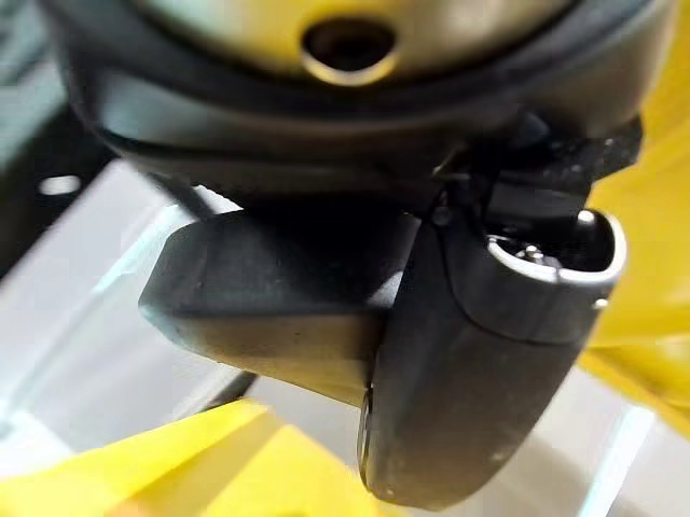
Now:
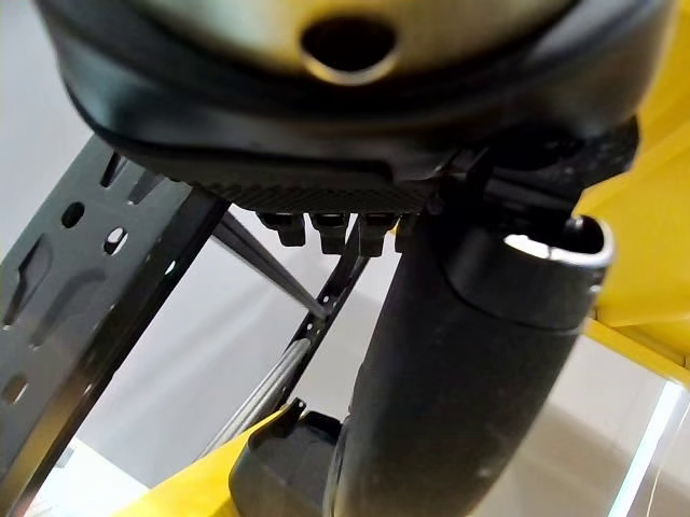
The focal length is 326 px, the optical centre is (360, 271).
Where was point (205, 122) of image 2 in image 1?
on the gripper
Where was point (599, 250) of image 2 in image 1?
on the gripper
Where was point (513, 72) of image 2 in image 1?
on the gripper
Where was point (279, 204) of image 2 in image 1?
on the gripper
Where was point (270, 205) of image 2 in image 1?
on the gripper
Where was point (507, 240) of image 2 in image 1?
moved
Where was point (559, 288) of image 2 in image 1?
on the gripper
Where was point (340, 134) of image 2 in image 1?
on the gripper
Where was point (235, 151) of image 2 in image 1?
on the gripper
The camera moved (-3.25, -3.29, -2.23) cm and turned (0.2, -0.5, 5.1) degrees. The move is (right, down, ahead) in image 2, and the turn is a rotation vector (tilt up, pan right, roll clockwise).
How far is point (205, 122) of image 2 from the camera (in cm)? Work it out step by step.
Same point in image 1: it moves with the camera, so can't triangulate
Depth by eye ≈ 5.1 cm
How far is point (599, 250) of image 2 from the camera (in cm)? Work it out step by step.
Same point in image 1: it moves with the camera, so can't triangulate
Depth by eye ≈ 5.5 cm
